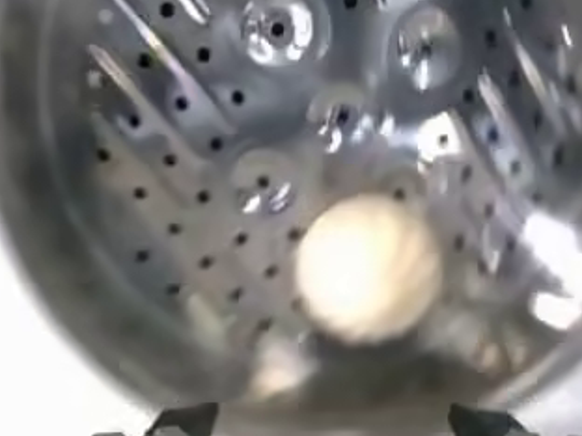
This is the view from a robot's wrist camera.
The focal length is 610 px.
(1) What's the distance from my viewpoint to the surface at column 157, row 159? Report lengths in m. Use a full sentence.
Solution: From the lens, the surface at column 157, row 159 is about 0.307 m away.
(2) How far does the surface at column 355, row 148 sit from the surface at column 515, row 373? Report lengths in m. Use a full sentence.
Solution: The distance from the surface at column 515, row 373 to the surface at column 355, row 148 is 0.139 m.
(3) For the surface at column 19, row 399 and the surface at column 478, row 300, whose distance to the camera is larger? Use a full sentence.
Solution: Of the two, the surface at column 19, row 399 and the surface at column 478, row 300, the farther is the surface at column 19, row 399.
